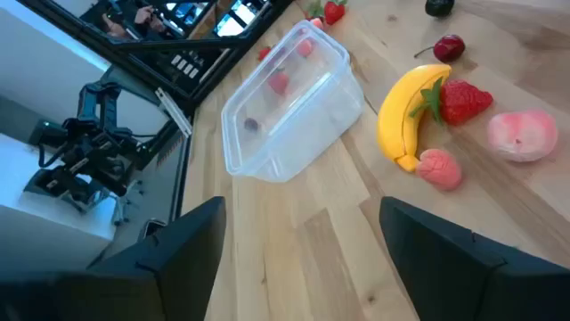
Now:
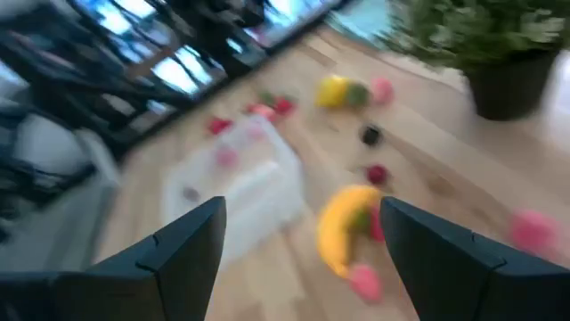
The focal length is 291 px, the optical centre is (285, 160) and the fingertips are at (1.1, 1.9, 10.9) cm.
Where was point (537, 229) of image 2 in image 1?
out of view
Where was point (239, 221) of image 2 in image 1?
[294, 138]
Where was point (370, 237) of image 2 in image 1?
[443, 122]
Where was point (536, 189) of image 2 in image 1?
out of view
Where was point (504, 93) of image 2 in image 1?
out of view
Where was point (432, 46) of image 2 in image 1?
out of view
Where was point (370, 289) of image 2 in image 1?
[445, 174]
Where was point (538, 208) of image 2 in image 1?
out of view
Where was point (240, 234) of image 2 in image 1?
[298, 151]
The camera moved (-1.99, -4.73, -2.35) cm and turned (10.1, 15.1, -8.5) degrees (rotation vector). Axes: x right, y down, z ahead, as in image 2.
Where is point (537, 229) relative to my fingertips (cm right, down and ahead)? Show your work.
Match in image 1: out of view, so can't triangulate
Depth by eye ~ 21.7 cm
Right of the camera ~ 19.1 cm
Down from the camera ~ 5.2 cm
From the fingertips = (right, down, depth) - fingertips = (19.1, 5.2, 21.7) - (1.1, 1.9, 10.9) = (18.0, 3.3, 10.8) cm
Between the fingers? no
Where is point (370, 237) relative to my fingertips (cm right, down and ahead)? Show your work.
Match in image 1: (443, 122)
Lens distortion: small
Corrected for the turn = (443, 122) rotated by (-10.1, -15.1, 8.5) degrees = (354, 191)
Shift in y = 191 - 237 = -46 px
Pixels from centre = 191 - 160 = 31 px
Depth = (focal length * move down - pixels from centre * move ahead) / shift = (291 * (-4.73) - 31 * (-2.35)) / (-46) = (-1376.43 - (-72.85)) / (-46) = -1303.58 / (-46) = 28.3 cm
Right of the camera = (x - centre x) * depth / focal length = (370 - 285) * 28.3 / 291 = 8.3 cm
Down from the camera = (y - centre y) * depth / focal length = (237 - 160) * 28.3 / 291 = 7.5 cm
From the fingertips = (right, down, depth) - fingertips = (8.3, 7.5, 28.3) - (1.1, 1.9, 10.9) = (7.2, 5.6, 17.4) cm
Between the fingers? no
